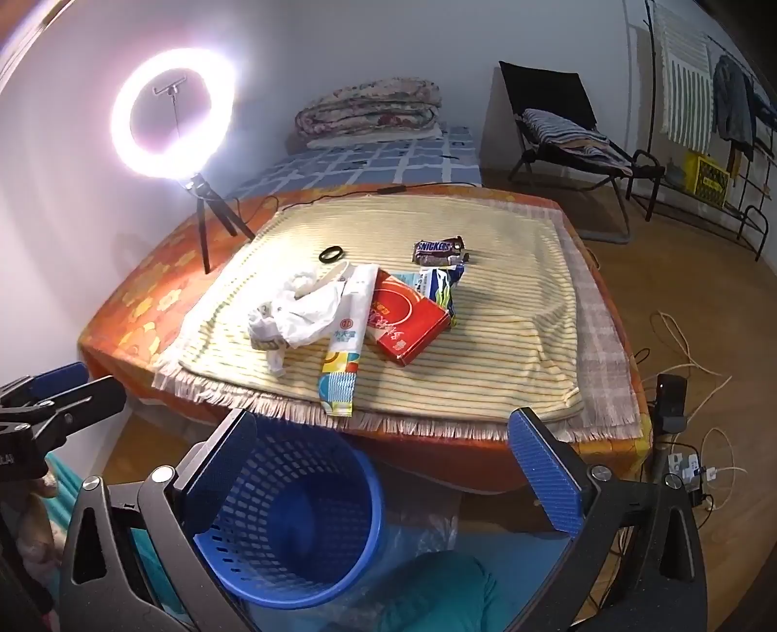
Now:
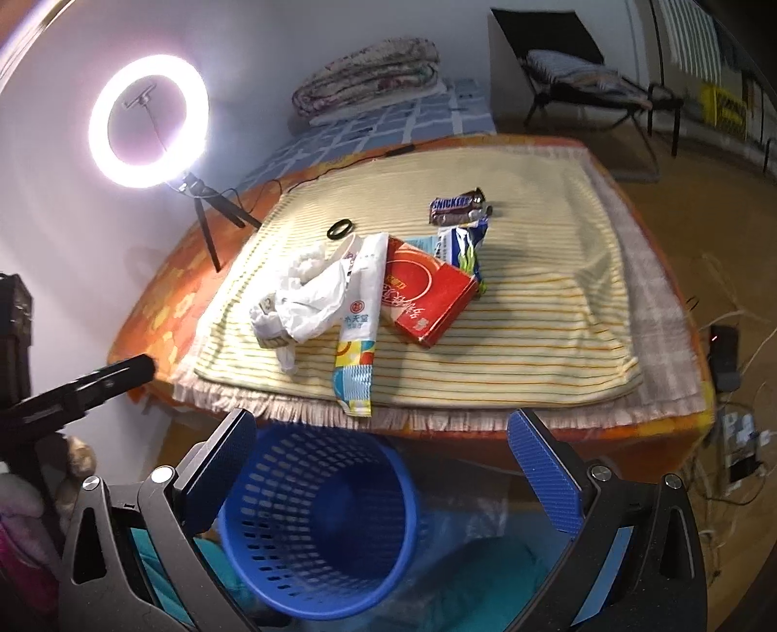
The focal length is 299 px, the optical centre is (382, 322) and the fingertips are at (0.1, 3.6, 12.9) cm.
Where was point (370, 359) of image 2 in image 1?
[355, 369]
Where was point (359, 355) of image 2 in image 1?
[345, 364]
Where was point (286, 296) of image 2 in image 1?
[281, 306]
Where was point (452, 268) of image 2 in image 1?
[430, 302]
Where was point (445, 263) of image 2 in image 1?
[424, 297]
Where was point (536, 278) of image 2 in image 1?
[500, 318]
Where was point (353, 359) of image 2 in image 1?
[339, 367]
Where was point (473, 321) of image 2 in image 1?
[442, 348]
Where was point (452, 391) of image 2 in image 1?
[421, 403]
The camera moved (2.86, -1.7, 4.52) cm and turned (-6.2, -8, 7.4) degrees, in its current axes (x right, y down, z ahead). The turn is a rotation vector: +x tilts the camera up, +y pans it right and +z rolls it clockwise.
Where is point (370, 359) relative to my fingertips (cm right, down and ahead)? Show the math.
In image 1: (355, 369)
Lens distortion: small
Without the rotation = (355, 369) rotated by (6.2, 8, -7.4) degrees = (401, 337)
Disparity in x = 401 - 370 = 31 px
Pixels from centre = 401 - 382 = 19 px
Depth = (focal length * move right - pixels from centre * move ahead) / disparity = (299 * 2.86 - 19 * 4.52) / 31 = (855.14 - 85.88) / 31 = 769.26 / 31 = 24.8 cm
Right of the camera = (x - centre x) * depth / focal length = (370 - 382) * 24.8 / 299 = -1.0 cm
Down from the camera = (y - centre y) * depth / focal length = (359 - 322) * 24.8 / 299 = 3.1 cm
Offset = (right, down, depth) - fingertips = (-1.0, 3.1, 24.8) - (0.1, 3.6, 12.9) = (-1.1, -0.5, 11.9) cm
Would closing now pinch that exact spot? no
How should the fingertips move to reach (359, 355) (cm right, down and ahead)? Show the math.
In image 1: (345, 364)
Lens distortion: small
Without the rotation = (345, 364) rotated by (6.2, 8, -7.4) degrees = (391, 333)
Disparity in x = 391 - 359 = 32 px
Pixels from centre = 391 - 382 = 9 px
Depth = (focal length * move right - pixels from centre * move ahead) / disparity = (299 * 2.86 - 9 * 4.52) / 32 = (855.14 - 40.68) / 32 = 814.46 / 32 = 25.5 cm
Right of the camera = (x - centre x) * depth / focal length = (359 - 382) * 25.5 / 299 = -2.0 cm
Down from the camera = (y - centre y) * depth / focal length = (355 - 322) * 25.5 / 299 = 2.8 cm
Offset = (right, down, depth) - fingertips = (-2.0, 2.8, 25.5) - (0.1, 3.6, 12.9) = (-2.1, -0.8, 12.6) cm
Would closing now pinch that exact spot? no
